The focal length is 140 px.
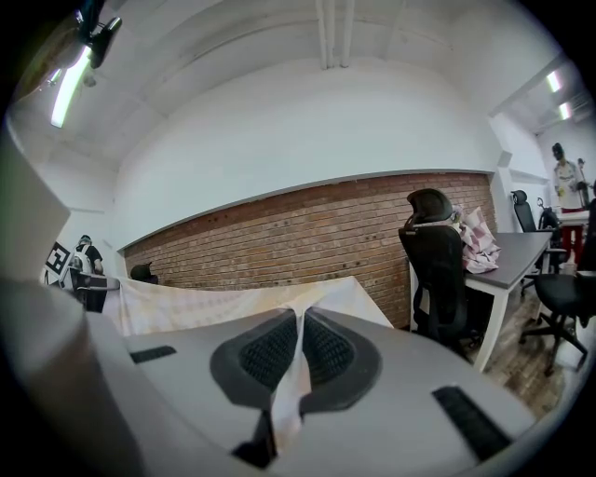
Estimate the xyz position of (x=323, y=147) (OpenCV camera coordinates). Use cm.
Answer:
(18.2, -68.5, 93.3)

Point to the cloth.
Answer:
(233,303)

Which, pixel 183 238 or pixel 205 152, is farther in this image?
pixel 183 238

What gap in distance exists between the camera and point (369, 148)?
89.4 centimetres

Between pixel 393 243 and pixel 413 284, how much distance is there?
39.3cm

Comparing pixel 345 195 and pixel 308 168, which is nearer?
pixel 308 168

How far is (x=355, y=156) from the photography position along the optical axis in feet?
2.984

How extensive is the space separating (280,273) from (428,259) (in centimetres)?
101.9

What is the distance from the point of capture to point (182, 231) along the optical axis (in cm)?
125.3

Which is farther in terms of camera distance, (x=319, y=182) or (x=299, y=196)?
(x=299, y=196)

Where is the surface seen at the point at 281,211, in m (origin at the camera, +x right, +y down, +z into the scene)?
(-0.143, -0.220, 1.117)

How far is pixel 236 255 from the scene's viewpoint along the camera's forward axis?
116.9 centimetres

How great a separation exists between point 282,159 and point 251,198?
381 mm

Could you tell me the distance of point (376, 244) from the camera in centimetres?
103.1

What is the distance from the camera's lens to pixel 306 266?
43.13 inches

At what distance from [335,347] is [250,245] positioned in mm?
1171

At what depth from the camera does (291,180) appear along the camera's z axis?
3.169 feet

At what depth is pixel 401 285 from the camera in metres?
1.004
